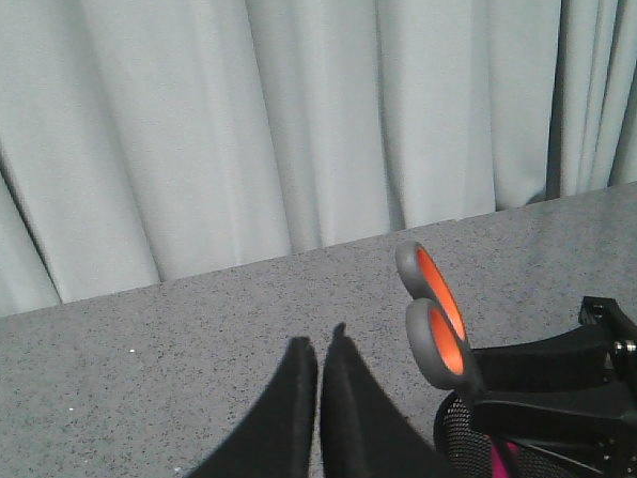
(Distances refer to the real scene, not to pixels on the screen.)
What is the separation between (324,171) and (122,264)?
24.8 centimetres

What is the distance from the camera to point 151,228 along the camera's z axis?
0.612 metres

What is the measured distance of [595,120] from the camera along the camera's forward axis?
0.716 metres

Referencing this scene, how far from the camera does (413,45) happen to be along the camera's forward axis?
575 millimetres

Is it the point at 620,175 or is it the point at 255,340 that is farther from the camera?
the point at 620,175

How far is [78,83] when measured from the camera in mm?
489

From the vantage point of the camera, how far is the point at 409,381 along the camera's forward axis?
0.465 metres

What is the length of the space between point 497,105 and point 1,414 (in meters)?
0.633

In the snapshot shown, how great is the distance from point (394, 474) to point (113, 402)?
0.453 m

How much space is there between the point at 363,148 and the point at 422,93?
0.297 ft

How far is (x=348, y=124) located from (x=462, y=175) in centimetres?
17.1

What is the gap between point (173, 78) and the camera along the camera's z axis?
0.530 meters

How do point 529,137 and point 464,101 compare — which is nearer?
point 464,101

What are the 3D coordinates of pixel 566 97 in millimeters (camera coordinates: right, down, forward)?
(326, -185, 690)

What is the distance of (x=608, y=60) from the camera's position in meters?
0.686

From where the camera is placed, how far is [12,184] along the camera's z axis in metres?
0.517

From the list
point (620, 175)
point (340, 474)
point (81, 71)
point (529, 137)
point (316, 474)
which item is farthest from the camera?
point (620, 175)

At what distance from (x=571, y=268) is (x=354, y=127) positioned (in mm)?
289

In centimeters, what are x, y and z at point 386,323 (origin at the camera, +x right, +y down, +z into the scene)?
(6.8, 8.5, 53.1)

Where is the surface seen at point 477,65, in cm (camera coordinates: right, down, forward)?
(17.9, -19.6, 59.2)

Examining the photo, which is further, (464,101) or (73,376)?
(464,101)

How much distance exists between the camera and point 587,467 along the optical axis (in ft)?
0.781

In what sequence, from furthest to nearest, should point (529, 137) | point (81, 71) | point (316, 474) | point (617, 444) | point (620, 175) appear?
1. point (620, 175)
2. point (529, 137)
3. point (81, 71)
4. point (617, 444)
5. point (316, 474)
